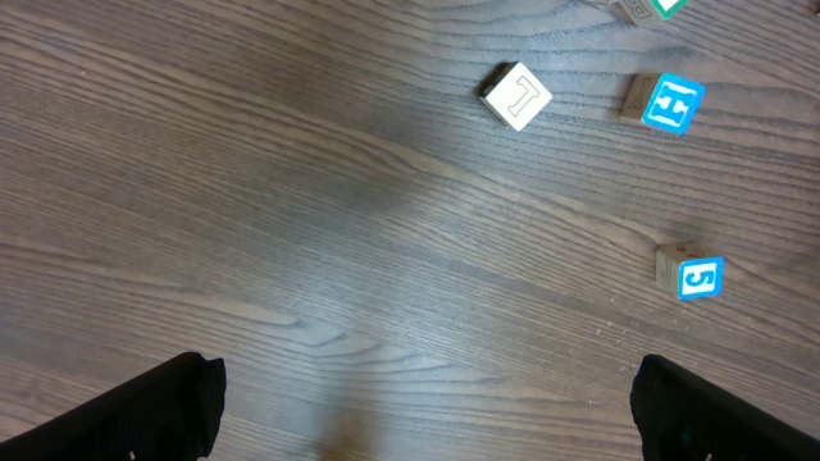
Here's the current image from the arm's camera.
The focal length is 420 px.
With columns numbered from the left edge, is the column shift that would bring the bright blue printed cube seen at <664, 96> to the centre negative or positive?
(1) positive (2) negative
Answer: 2
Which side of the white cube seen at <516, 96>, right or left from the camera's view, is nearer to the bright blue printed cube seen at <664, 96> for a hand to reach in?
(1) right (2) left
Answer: 1
